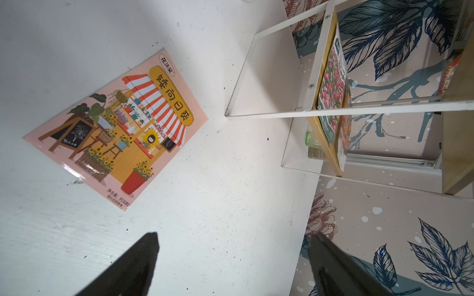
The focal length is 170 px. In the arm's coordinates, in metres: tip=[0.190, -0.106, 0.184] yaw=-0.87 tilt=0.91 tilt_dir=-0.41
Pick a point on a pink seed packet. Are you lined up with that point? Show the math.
Pink seed packet: at (115, 128)
Where the gripper would land, going straight down: (130, 177)
Gap right in the image ≈ -0.011 m
Gap up in the image ≈ 0.058 m
Image right, in the arm's axes = (cos(yaw), sin(yaw)) = (cos(-0.87), sin(-0.87)) = (0.645, -0.764)
Image up, in the arm's axes = (-sin(yaw), cos(yaw)) = (0.764, 0.645)
Move = gap right · image right + gap up · image up = -0.011 · (0.645, -0.764) + 0.058 · (0.764, 0.645) = (0.037, 0.046) m
Goal = tip + move = (0.190, -0.106) + (0.037, 0.046) = (0.227, -0.060) m
Distance to move = √(0.037² + 0.046²) = 0.059 m
Lined up (within 0.02 m)? 0.059 ≥ 0.02, so no
